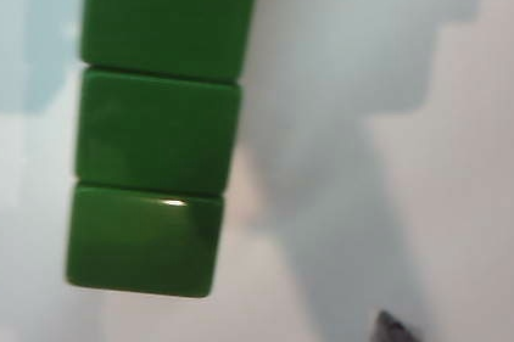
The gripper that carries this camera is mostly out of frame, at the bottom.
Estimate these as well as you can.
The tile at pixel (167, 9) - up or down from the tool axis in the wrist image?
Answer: Up in the wrist-cam view.
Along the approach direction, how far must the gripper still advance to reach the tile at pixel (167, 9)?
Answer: Estimated 7.1cm.
